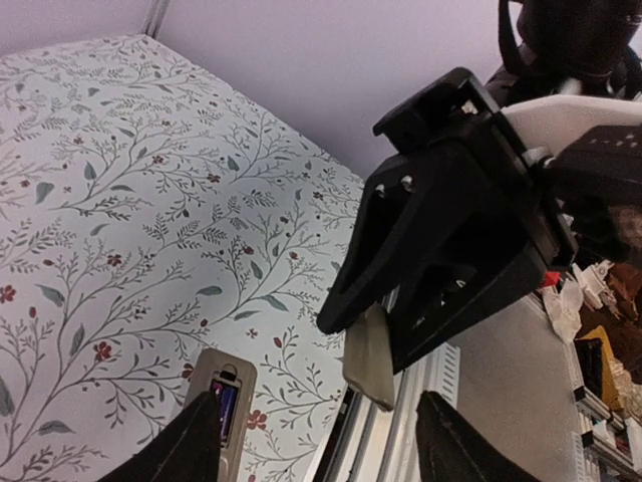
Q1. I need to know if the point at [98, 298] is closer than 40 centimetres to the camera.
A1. Yes.

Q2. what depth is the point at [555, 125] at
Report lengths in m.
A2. 0.092 metres.

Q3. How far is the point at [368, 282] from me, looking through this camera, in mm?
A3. 112 millimetres.

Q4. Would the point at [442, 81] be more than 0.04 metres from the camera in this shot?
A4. Yes.

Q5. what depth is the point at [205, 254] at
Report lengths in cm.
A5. 33.1 centimetres.

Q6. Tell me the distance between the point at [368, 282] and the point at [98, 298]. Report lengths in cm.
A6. 23.7 centimetres.

